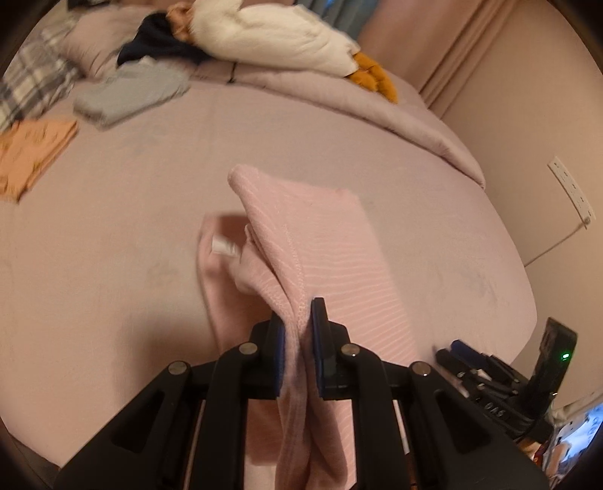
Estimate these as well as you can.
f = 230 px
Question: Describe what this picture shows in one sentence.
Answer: A black gripper holds a pink striped piece of fabric over a pale pink bed, with other cloths and bedding piled toward the far end and a second black robotic gripper at the right.

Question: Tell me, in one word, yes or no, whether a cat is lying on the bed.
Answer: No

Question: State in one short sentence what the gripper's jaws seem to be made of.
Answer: They seem to be made of black plastic with metal screws.

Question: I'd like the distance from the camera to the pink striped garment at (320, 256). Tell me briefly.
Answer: The pink striped garment at (320, 256) sits about 18.6 cm away.

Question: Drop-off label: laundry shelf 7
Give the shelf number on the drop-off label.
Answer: Shelf 7

